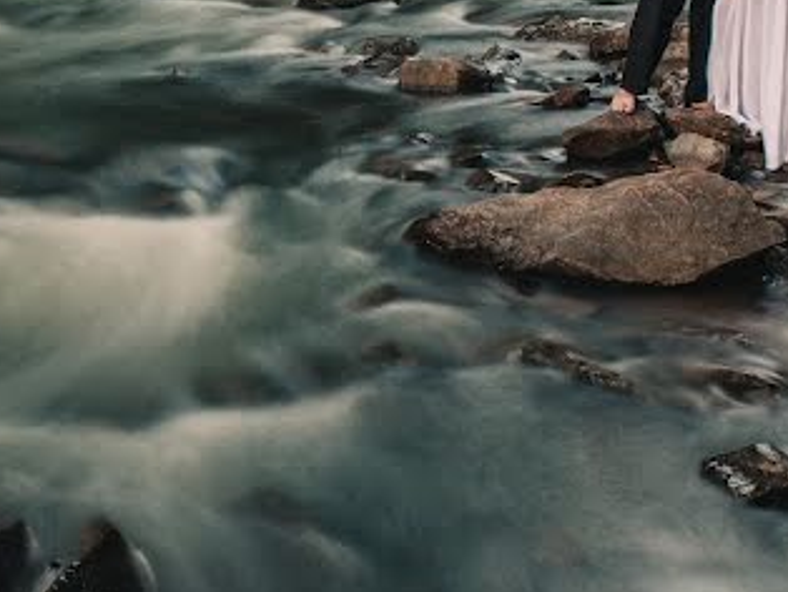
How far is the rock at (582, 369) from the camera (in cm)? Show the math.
Opposite edges: (518, 347), (634, 387)
True size ≈ 35.7 cm
Apparent size = √((634 - 518)² + (387 - 347)²) = 123 px
Focal length ≈ 1430 px
Distance from the camera = focal length × true size / apparent size = 1430 × 35.7 / 123 = 415.0 cm
